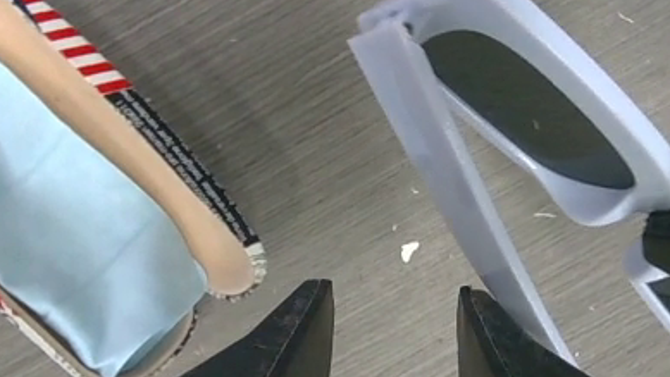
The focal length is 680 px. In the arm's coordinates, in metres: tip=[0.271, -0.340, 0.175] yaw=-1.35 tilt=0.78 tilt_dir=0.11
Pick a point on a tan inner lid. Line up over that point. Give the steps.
Tan inner lid: at (0, 33)
Going straight down, the gripper lands at: (357, 220)
Error right in the picture: about -0.139 m
Error up in the picture: about 0.075 m
Picture right, in the arm's axes = (cos(yaw), sin(yaw)) = (cos(-1.35), sin(-1.35)) = (0.219, -0.976)
Picture up, in the arm's axes = (-sin(yaw), cos(yaw)) = (0.976, 0.219)
Move = error right * picture right + error up * picture up = -0.139 * (0.219, -0.976) + 0.075 * (0.976, 0.219) = (0.043, 0.152) m
Target = tip + move = (0.271, -0.340) + (0.043, 0.152) = (0.314, -0.188) m
Length of the move = sqrt(0.043^2 + 0.152^2) = 0.158 m
Lined up before moving (within 0.02 m)? 0.158 >= 0.02, so no
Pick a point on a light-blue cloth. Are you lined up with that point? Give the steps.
Light-blue cloth: at (74, 240)
Going straight down, the gripper lands at: (357, 220)
Error right in the picture: about -0.116 m
Error up in the picture: about -0.006 m
Picture right, in the arm's axes = (cos(yaw), sin(yaw)) = (cos(-1.35), sin(-1.35)) = (0.219, -0.976)
Picture up, in the arm's axes = (-sin(yaw), cos(yaw)) = (0.976, 0.219)
Move = error right * picture right + error up * picture up = -0.116 * (0.219, -0.976) + (-0.006) * (0.976, 0.219) = (-0.031, 0.112) m
Target = tip + move = (0.271, -0.340) + (-0.031, 0.112) = (0.240, -0.228) m
Length of the move = sqrt((-0.031)^2 + 0.112^2) = 0.116 m
Lined up (within 0.02 m)? 0.116 >= 0.02, so no
